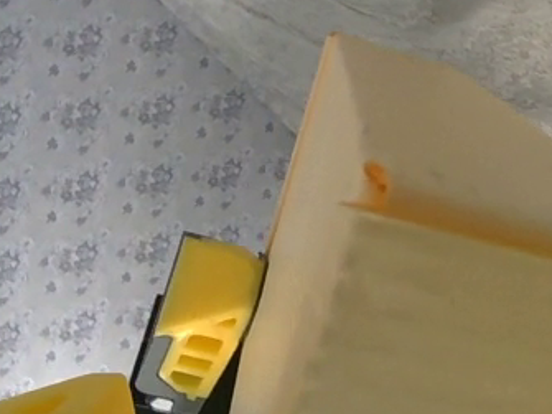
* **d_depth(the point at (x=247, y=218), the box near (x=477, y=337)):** 78.3 cm
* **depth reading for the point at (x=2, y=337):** 81.1 cm
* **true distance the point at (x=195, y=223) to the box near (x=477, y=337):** 77.6 cm
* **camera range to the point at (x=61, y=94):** 76.9 cm
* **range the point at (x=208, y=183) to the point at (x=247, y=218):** 6.8 cm
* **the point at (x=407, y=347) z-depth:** 5.8 cm
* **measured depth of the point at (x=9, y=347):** 81.4 cm
